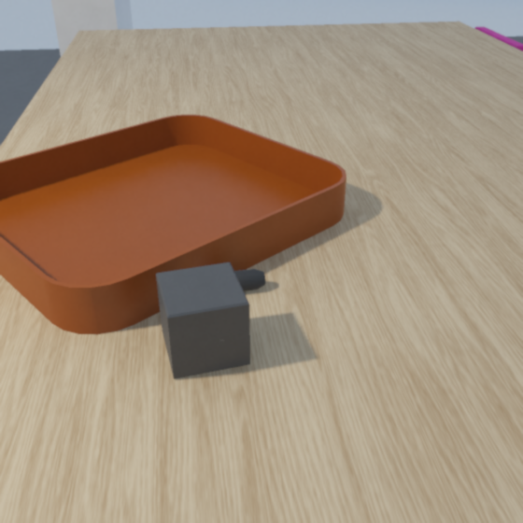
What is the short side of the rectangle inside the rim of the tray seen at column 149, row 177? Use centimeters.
26
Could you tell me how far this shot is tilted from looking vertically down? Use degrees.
58
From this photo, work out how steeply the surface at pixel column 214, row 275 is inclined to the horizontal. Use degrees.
0
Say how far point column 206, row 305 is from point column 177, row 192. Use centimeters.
28
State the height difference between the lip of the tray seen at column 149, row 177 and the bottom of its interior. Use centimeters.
4
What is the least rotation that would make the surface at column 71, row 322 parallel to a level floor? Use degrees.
90
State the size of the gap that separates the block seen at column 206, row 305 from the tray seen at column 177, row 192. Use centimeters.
2
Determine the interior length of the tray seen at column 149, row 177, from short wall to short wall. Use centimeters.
30
